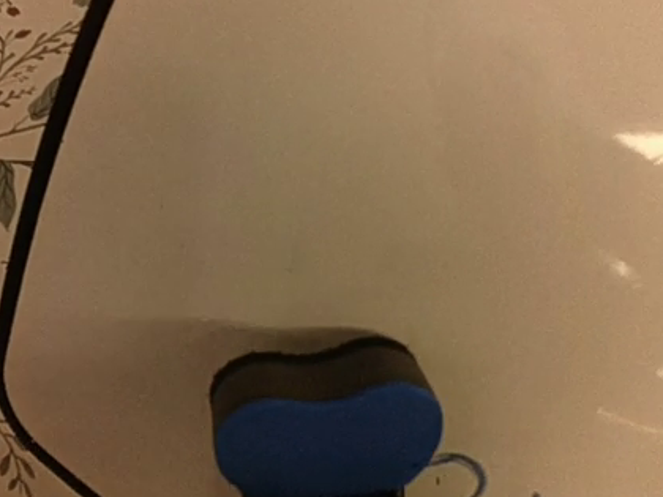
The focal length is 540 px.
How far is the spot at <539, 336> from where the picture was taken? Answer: Close to 91 mm.
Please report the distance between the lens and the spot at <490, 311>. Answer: I'd say 91 mm.
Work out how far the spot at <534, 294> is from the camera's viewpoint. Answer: Depth: 89 mm.
